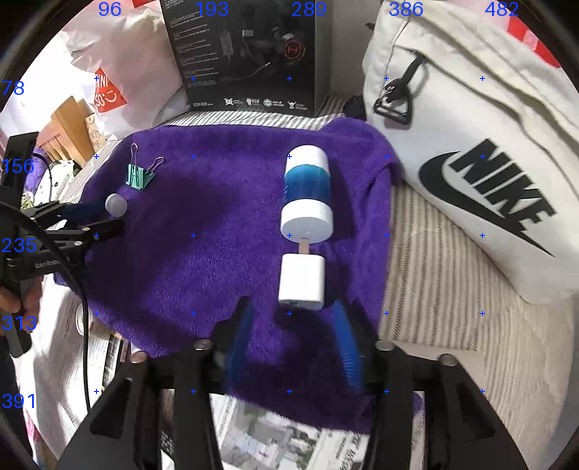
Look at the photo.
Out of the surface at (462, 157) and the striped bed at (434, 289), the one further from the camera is the striped bed at (434, 289).
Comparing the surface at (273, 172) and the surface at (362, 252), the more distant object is the surface at (273, 172).
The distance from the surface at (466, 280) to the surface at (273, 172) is 8 in.
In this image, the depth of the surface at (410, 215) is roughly 7 in.
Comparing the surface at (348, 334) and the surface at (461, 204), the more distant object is the surface at (461, 204).
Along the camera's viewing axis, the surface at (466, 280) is 6 in out.
